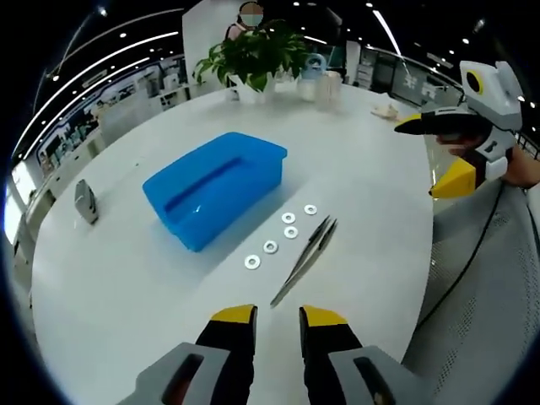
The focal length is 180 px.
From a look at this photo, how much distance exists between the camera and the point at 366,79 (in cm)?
376.1

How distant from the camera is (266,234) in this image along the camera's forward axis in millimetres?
201

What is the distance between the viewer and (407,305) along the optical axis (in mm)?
139

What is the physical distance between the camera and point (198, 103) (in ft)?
2.147

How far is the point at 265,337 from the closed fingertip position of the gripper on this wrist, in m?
0.052

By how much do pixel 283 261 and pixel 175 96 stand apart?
4.112 meters

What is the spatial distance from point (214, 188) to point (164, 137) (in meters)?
0.366

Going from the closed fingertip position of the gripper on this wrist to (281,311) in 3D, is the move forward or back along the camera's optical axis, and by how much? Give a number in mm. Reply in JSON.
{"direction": "forward", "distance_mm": 32}

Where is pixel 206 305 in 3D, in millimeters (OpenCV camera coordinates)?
(-72, 84, 149)

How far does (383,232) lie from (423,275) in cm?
8.1

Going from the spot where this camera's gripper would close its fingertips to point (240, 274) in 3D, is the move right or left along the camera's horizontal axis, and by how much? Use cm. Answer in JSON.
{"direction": "left", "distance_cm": 4.2}

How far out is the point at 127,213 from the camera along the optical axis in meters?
0.224

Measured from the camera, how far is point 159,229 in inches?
8.09

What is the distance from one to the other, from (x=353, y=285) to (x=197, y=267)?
165 millimetres

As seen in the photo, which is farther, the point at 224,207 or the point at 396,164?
the point at 396,164

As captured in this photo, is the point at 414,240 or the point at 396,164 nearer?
the point at 414,240

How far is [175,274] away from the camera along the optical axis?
0.547 ft

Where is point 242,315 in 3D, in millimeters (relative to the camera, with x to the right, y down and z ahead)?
(-21, 54, 87)

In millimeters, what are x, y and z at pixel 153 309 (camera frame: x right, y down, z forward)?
(-137, 98, 139)

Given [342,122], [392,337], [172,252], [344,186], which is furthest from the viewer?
[342,122]

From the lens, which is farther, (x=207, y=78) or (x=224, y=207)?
(x=207, y=78)

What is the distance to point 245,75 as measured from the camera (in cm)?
42.2

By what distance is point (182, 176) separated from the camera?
0.230 metres

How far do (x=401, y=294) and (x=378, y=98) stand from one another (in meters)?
1.247

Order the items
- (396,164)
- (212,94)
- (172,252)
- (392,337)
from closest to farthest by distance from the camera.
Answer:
(392,337) < (172,252) < (396,164) < (212,94)

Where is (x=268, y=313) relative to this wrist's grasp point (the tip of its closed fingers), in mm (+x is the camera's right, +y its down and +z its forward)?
(-13, 28, 31)

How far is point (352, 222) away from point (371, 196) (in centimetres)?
6.8
